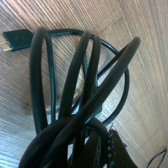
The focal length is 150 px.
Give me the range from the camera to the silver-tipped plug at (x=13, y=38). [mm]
142 millimeters
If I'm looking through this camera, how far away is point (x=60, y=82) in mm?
189 millimeters
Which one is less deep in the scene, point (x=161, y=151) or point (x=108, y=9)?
point (x=108, y=9)
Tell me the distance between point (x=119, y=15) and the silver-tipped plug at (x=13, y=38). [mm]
123 millimeters
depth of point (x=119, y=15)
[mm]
186 millimeters
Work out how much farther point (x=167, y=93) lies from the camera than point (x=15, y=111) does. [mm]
174 millimeters
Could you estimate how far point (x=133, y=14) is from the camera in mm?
195 millimeters
